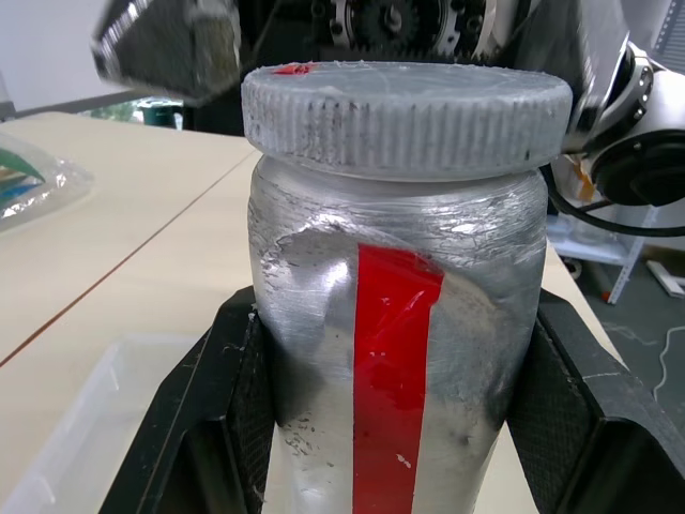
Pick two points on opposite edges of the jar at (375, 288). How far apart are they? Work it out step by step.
Actual size ≈ 4.5 cm
Edge pixels: (255, 288), (538, 288)
Size in pixels = 538 - 255 = 283 px
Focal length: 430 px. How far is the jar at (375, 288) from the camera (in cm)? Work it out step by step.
Distance from the camera = focal length × actual size / size in pixels = 430 × 4.5 / 283 = 6.8 cm
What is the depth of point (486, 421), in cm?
7.2
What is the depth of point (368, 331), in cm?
6.2
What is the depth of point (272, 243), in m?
0.065
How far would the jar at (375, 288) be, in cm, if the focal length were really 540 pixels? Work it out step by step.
Distance from the camera = focal length × actual size / size in pixels = 540 × 4.5 / 283 = 8.6 cm
